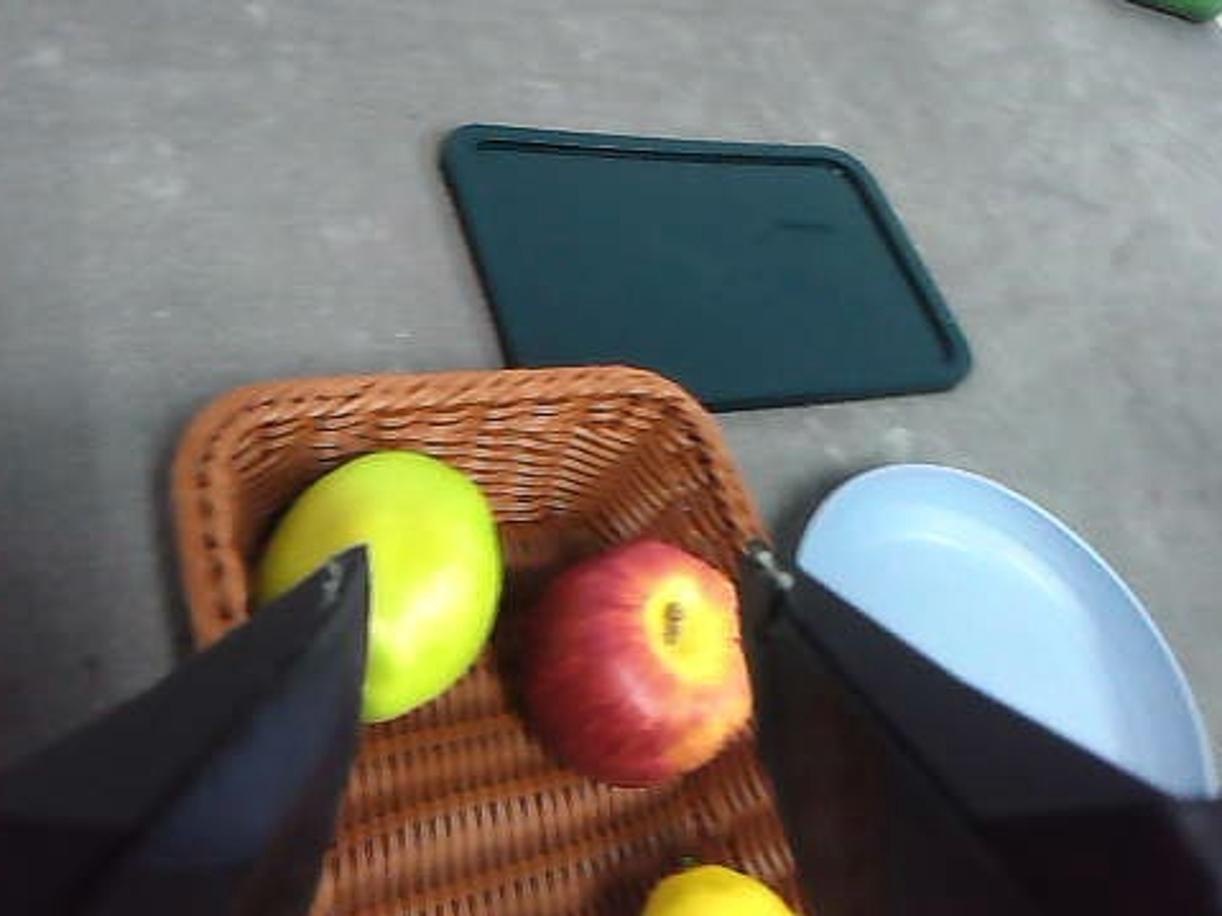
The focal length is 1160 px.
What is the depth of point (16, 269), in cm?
42.5
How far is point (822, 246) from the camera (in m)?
0.622
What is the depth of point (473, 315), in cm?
49.9
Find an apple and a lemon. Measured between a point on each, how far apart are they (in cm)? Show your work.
Apple: pixel (631, 639), depth: about 34.1 cm
Lemon: pixel (710, 909), depth: about 32.7 cm
Gap across the image: about 7.5 cm
Depth gap = 34.1 - 32.7 = 1.4 cm
Straight-line distance = sqrt(gap across the image^2 + depth gap^2) = sqrt(7.5^2 + 1.4^2) = 7.6 cm
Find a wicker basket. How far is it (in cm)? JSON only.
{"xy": [478, 850], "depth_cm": 35.7}
